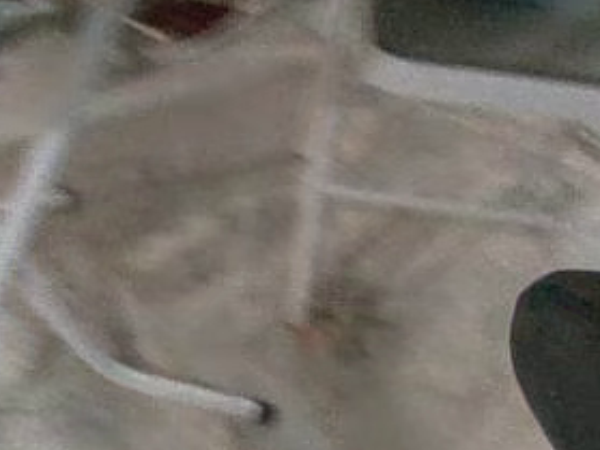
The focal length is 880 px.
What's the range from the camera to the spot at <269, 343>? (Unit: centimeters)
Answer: Approximately 110.6 cm
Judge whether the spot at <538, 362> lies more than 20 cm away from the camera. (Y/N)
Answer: N
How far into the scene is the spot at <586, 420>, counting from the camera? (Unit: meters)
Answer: Approximately 0.093 m
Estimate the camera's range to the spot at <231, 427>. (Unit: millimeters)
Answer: Approximately 997 mm
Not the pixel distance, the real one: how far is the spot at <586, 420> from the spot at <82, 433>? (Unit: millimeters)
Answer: Approximately 929 mm
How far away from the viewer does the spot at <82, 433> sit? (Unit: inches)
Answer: Approximately 37.6 in
